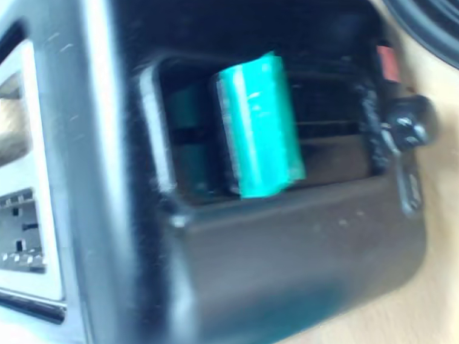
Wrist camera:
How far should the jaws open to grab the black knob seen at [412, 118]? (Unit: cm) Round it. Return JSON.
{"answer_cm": 3}
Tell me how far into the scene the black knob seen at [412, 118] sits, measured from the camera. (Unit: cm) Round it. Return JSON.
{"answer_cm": 28}
